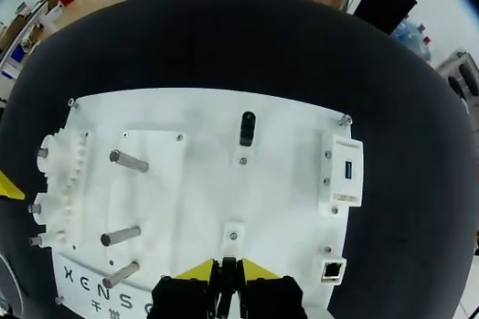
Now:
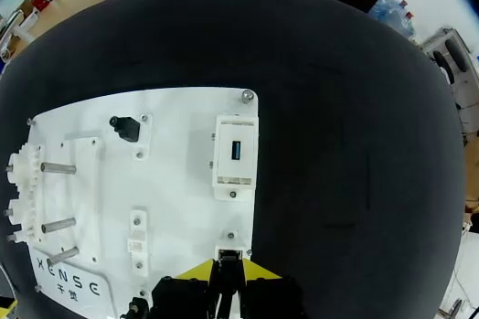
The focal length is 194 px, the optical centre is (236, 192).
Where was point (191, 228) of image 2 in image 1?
[292, 242]
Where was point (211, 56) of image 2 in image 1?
[304, 73]
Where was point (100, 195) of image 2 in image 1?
[181, 200]
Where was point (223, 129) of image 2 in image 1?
[338, 148]
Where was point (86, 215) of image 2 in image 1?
[159, 224]
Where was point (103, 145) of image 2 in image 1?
[191, 143]
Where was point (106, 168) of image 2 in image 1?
[192, 171]
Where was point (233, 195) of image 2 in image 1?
[335, 211]
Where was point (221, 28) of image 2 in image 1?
[307, 47]
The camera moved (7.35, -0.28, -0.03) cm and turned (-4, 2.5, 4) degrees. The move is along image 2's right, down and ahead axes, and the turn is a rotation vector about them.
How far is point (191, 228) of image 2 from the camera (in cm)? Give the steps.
In image 1: (292, 242)
Lens distortion: small
Corrected for the turn = (292, 242) rotated by (4, -2.5, -4) degrees = (285, 224)
Parallax in x = 285 - 191 = 94 px
Pixels from centre = 285 - 236 = 49 px
Depth = (focal length * move right - pixels from centre * move ahead) / parallax = (194 * 7.35 - 49 * (-0.03)) / 94 = (1425.9 - (-1.47)) / 94 = 1427.37 / 94 = 15.2 cm
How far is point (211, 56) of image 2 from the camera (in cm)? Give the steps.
In image 1: (304, 73)
Lens distortion: too large to triangulate
Depth ~ 14.7 cm
